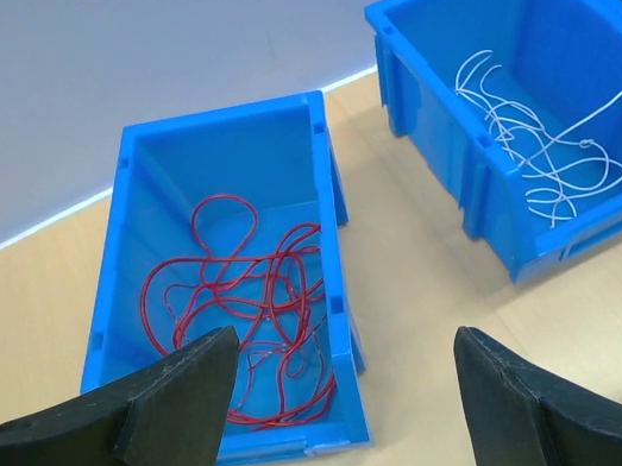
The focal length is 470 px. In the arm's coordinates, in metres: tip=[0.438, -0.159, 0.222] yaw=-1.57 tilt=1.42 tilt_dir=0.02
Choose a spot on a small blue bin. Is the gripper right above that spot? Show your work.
Small blue bin: at (222, 137)
Going straight down, the gripper lands at: (395, 452)
Gap right in the picture: about -0.110 m
Gap up in the picture: about 0.207 m
Picture right, in the arm's axes = (cos(yaw), sin(yaw)) = (cos(-1.57), sin(-1.57)) = (0.001, -1.000)
Picture up, in the arm's axes = (-sin(yaw), cos(yaw)) = (1.000, 0.001)
Move = gap right * picture right + gap up * picture up = -0.110 * (0.001, -1.000) + 0.207 * (1.000, 0.001) = (0.207, 0.110) m
Target = tip + move = (0.438, -0.159) + (0.207, 0.110) = (0.645, -0.049) m
Distance to move = sqrt(0.207^2 + 0.110^2) = 0.234 m
Lined up (within 0.02 m)? 0.234 >= 0.02, so no
